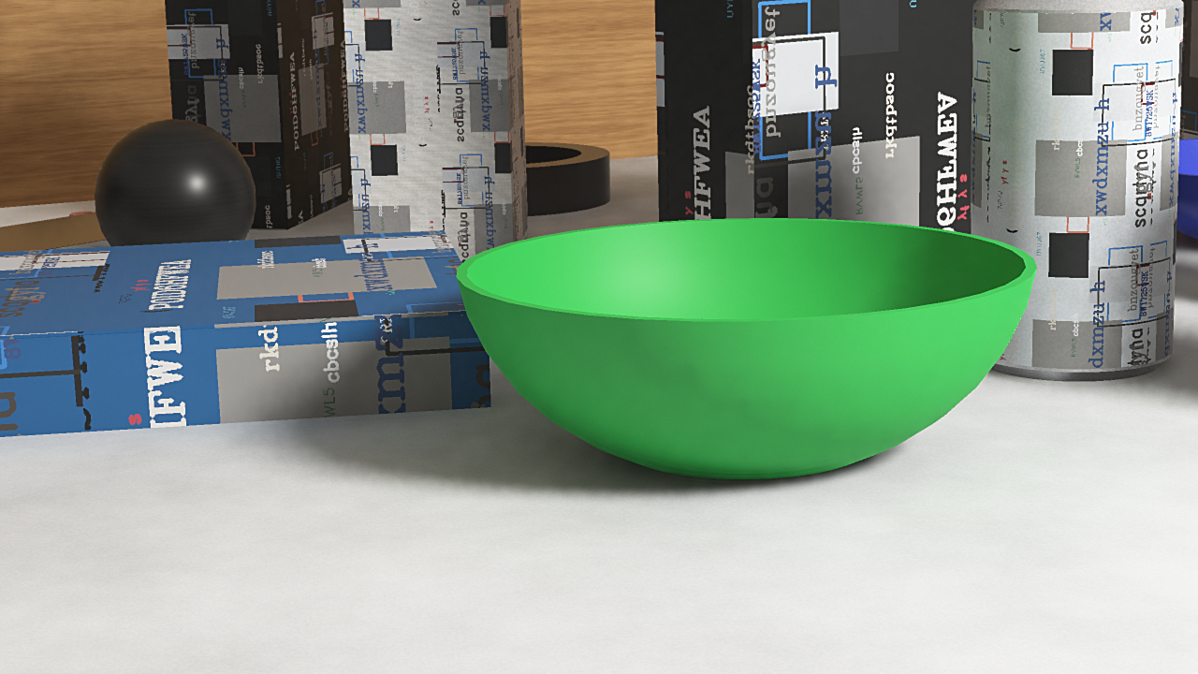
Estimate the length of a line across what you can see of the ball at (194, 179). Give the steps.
Physical size ≈ 6.3 cm
Endpoints: (96, 185), (252, 177)
Size in the image = √((252 - 96)² + (185 - 177)²) = 156 px
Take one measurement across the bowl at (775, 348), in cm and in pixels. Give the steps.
Physical size ≈ 14.0 cm
Endpoints: (484, 348), (1004, 348)
Size in the image = 1004 - 484 = 520 px
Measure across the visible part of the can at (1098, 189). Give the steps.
Physical size ≈ 6.5 cm
Endpoints: (970, 188), (1176, 191)
Size in the image = √((1176 - 970)² + (191 - 188)²) = 206 px
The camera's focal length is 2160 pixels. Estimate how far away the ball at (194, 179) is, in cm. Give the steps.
Distance from the camera = focal length × physical size / size in the image = 2160 × 6.3 / 156 = 87.2 cm
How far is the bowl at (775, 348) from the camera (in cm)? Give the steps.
Distance from the camera = focal length × physical size / size in the image = 2160 × 14.0 / 520 = 58.2 cm
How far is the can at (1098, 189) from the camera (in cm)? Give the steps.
Distance from the camera = focal length × physical size / size in the image = 2160 × 6.5 / 206 = 68.2 cm
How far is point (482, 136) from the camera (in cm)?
92.0
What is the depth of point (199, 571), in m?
0.522
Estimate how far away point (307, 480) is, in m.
0.599
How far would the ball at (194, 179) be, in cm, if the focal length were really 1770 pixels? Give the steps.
Distance from the camera = focal length × physical size / size in the image = 1770 × 6.3 / 156 = 71.5 cm
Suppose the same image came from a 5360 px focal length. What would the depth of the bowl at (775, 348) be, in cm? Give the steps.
Distance from the camera = focal length × physical size / size in the image = 5360 × 14.0 / 520 = 144.3 cm
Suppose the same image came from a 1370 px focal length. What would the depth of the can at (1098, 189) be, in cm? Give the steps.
Distance from the camera = focal length × physical size / size in the image = 1370 × 6.5 / 206 = 43.2 cm
